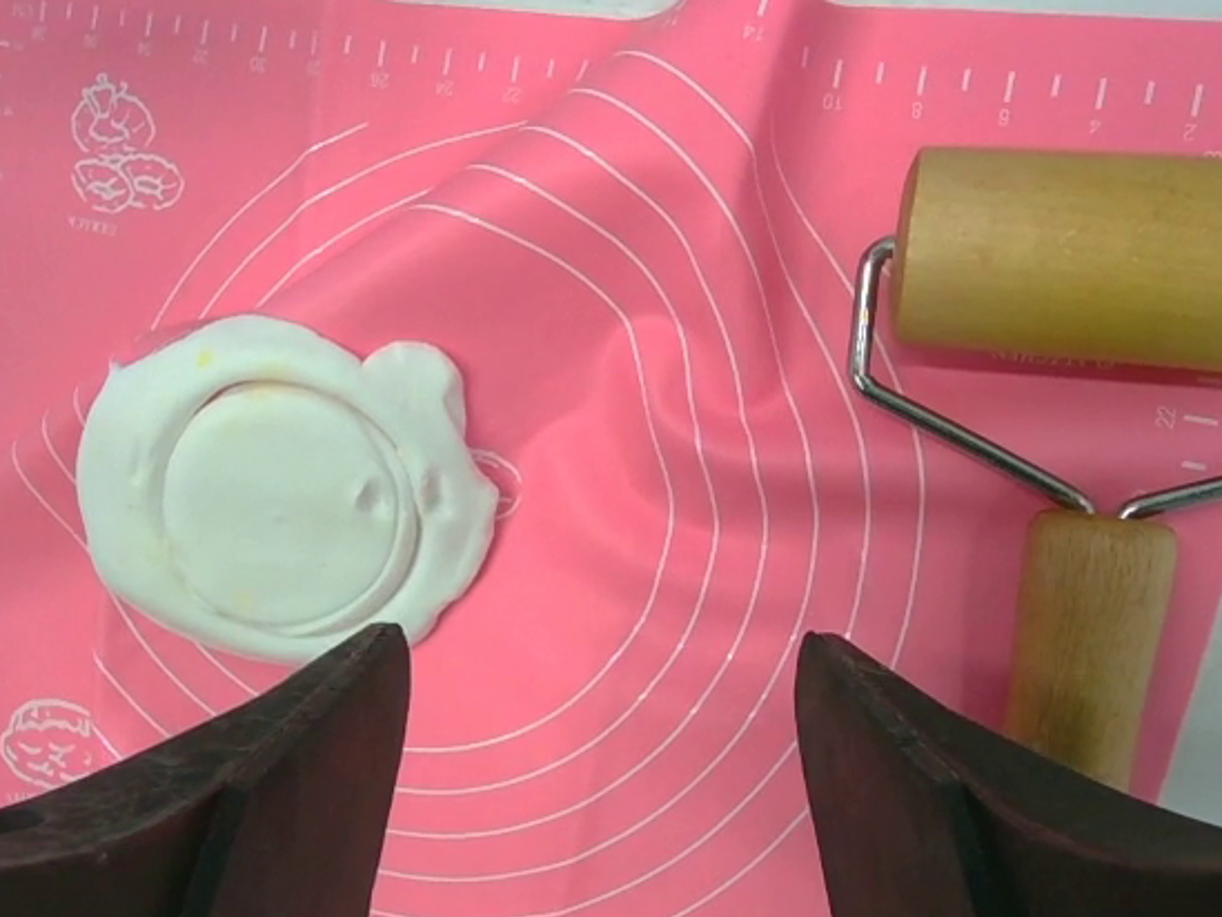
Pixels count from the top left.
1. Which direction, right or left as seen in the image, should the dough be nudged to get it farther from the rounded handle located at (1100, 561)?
left
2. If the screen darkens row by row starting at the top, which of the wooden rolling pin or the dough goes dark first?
the wooden rolling pin
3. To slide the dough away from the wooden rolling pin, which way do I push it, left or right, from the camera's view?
left
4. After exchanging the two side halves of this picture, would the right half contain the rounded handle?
no
